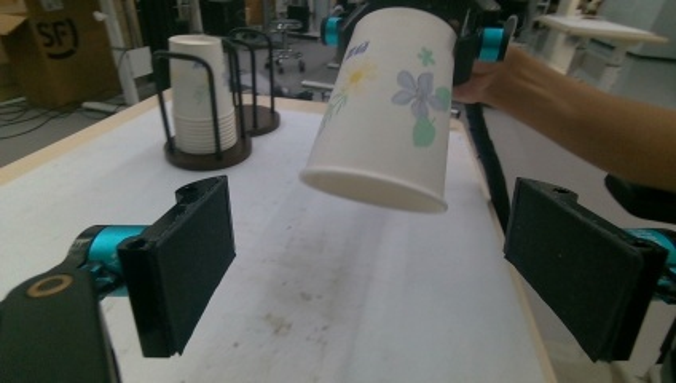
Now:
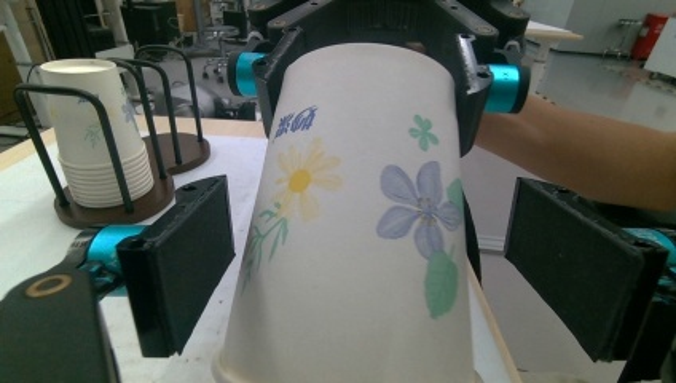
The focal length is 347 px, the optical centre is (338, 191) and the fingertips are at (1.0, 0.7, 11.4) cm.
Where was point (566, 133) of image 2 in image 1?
[597, 115]
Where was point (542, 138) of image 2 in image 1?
[573, 114]
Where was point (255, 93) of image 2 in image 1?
[337, 40]
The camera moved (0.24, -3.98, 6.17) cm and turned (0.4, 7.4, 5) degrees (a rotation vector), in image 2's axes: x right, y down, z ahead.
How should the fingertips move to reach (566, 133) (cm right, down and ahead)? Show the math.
Same point in image 1: (597, 115)
Lens distortion: small
With the camera's turn undone = (597, 115) rotated by (-0.4, -7.4, -5) degrees = (526, 105)
Parallax in x = 526 - 566 = -40 px
Pixels from centre = 526 - 338 = 188 px
Depth = (focal length * move right - pixels from centre * move ahead) / parallax = (347 * 0.24 - 188 * 6.17) / (-40) = (83.28 - 1159.96) / (-40) = -1076.68 / (-40) = 26.9 cm
Right of the camera: about 17.9 cm
Down from the camera: about -4.6 cm
From the fingertips = (right, down, depth) - fingertips = (17.9, -4.6, 26.9) - (1.0, 0.7, 11.4) = (16.9, -5.3, 15.5) cm
Would closing now pinch that exact spot? no
